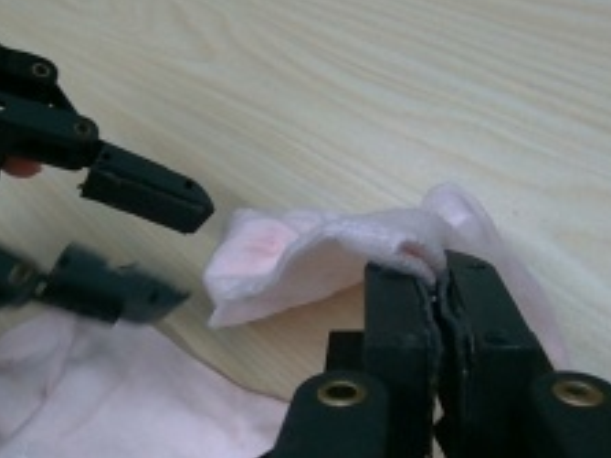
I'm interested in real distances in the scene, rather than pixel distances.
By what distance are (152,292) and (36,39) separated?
0.265m

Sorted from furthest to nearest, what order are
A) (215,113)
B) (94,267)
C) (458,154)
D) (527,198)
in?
(215,113)
(458,154)
(527,198)
(94,267)

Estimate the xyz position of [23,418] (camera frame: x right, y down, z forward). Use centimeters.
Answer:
(-10.2, 6.9, 22.6)

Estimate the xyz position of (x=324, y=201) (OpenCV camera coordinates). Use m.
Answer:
(0.009, -0.011, 0.246)

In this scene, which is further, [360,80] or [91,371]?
[360,80]

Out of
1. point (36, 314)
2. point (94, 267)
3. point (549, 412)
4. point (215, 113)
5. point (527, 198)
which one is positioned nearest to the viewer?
point (549, 412)

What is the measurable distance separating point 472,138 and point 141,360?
0.153 meters

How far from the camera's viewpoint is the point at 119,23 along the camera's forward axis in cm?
37.0

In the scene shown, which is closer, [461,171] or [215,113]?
[461,171]

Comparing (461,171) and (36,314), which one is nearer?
(461,171)

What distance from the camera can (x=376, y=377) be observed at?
7.6cm

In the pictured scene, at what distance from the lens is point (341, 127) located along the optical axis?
265 mm

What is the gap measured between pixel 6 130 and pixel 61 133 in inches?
0.60

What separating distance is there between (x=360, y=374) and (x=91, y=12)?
14.75 inches

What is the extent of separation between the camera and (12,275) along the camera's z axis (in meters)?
0.171

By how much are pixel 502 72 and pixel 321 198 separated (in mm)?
96

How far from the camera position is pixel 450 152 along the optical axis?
238 mm

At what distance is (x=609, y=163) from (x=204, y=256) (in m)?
0.163

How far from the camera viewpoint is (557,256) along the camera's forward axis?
0.198 m

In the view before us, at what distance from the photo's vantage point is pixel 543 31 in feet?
0.846

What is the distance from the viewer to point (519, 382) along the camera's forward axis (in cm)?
7.2

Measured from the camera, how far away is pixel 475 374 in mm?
73

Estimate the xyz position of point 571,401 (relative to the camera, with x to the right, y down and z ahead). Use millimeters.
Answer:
(31, 20, 66)
